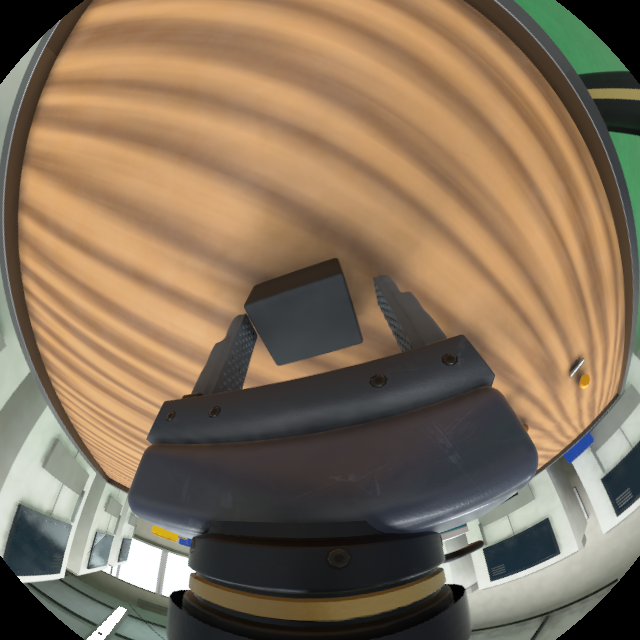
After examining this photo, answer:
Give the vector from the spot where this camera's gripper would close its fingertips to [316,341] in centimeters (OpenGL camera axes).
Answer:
(0.3, -2.1, 0.9)

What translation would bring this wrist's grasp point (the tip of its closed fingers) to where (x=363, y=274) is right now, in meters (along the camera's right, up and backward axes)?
(0.035, 0.023, 0.000)

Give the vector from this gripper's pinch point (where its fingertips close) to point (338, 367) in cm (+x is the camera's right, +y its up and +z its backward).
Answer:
(2.1, -4.8, -4.3)

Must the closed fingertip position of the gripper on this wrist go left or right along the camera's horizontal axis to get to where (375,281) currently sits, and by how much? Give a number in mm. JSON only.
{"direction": "right", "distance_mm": 39}

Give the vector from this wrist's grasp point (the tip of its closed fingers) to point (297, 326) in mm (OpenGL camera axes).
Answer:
(-8, -12, 16)

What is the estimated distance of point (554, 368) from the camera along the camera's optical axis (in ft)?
0.758

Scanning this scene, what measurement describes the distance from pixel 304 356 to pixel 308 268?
0.056m

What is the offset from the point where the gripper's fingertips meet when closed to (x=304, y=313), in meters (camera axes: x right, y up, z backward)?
(-0.003, -0.004, 0.020)

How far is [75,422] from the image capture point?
0.962ft

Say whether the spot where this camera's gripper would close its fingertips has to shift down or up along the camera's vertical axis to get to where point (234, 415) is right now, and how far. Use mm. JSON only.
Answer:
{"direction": "down", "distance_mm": 36}

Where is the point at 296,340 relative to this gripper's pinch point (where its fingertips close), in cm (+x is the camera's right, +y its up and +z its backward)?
(-0.9, -2.0, 1.0)

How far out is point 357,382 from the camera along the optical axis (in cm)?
6.2

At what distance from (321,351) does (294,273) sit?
0.052 m

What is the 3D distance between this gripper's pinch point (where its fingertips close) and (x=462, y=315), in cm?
12.6

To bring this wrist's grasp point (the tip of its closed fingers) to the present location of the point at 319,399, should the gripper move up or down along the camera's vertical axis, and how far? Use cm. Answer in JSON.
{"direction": "down", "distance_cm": 2.9}

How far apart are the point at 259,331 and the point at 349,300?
0.186ft

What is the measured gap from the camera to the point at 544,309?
0.175 metres

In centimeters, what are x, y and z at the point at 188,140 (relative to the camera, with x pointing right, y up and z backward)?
(-8.1, 11.1, -10.3)

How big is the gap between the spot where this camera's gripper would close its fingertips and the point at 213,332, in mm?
83

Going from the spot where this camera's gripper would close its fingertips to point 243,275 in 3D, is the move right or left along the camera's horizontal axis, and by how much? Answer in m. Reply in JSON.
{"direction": "left", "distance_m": 0.046}
